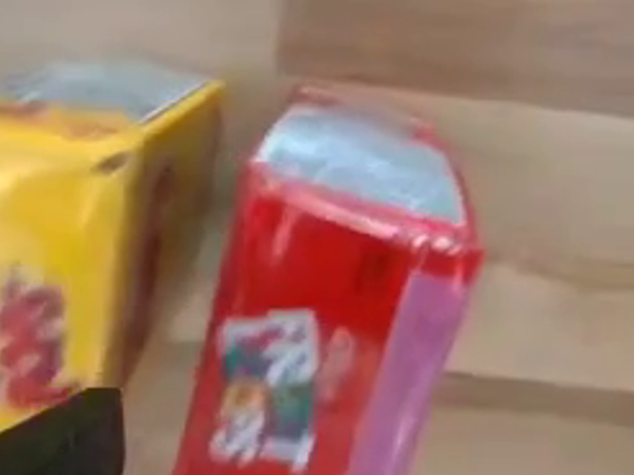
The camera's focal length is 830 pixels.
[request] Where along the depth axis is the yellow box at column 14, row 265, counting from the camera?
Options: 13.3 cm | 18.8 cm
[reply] 13.3 cm
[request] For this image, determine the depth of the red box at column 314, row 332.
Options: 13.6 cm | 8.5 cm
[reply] 13.6 cm
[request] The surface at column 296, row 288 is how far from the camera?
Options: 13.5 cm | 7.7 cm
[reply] 13.5 cm
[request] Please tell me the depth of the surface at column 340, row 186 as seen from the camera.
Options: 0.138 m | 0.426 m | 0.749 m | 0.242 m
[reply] 0.138 m
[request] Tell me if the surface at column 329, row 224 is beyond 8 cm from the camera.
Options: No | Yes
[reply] Yes
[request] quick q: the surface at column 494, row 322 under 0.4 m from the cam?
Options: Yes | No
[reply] Yes
